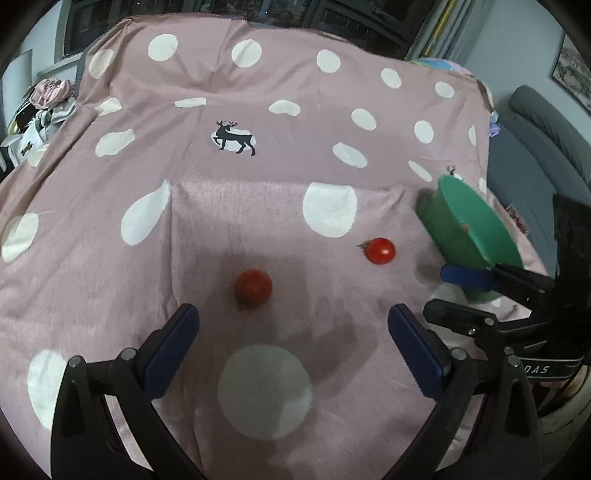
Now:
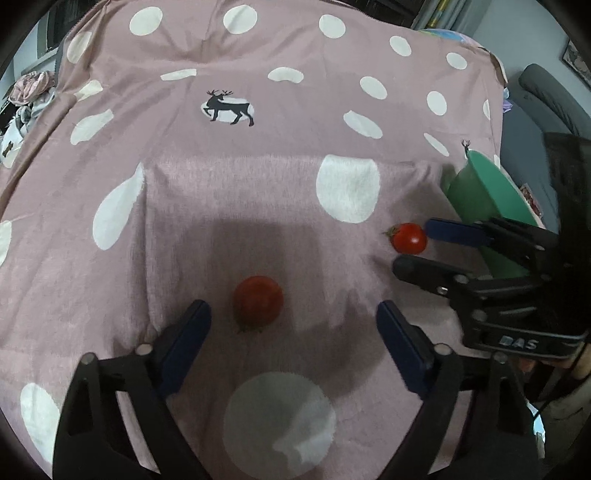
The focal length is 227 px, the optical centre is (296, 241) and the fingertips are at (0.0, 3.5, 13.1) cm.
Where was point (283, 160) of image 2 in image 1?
[276, 186]
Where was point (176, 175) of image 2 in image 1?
[194, 192]
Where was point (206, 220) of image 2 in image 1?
[216, 228]
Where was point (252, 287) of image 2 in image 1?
[250, 277]
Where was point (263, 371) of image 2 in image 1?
[255, 343]
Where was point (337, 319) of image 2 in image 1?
[317, 312]
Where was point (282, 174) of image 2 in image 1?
[276, 196]
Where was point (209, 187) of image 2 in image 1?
[220, 204]
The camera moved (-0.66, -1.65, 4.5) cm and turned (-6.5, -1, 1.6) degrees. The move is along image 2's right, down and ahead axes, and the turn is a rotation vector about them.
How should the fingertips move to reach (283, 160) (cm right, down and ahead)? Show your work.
In image 1: (276, 186)
Lens distortion: small
Without the rotation = (276, 186) rotated by (6.5, 1, -1.6) degrees = (277, 159)
Parallax in x = 277 - 283 = -6 px, too small to triangulate
Estimated depth ≈ 16.4 cm
Right of the camera ≈ -1.0 cm
Down from the camera ≈ -6.2 cm
Offset = (right, down, depth) - fingertips = (-1.0, -6.2, 16.4) - (0.0, 3.5, 13.1) = (-1.0, -9.7, 3.3) cm
If I closed now, would that point be between the fingertips? no
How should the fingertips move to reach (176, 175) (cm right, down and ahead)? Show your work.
In image 1: (194, 192)
Lens distortion: too large to triangulate
Estimated depth ≈ 13.5 cm
Right of the camera ≈ -8.3 cm
Down from the camera ≈ -4.5 cm
Offset = (right, down, depth) - fingertips = (-8.3, -4.5, 13.5) - (0.0, 3.5, 13.1) = (-8.3, -8.0, 0.4) cm
If I closed now, would that point be between the fingertips? no
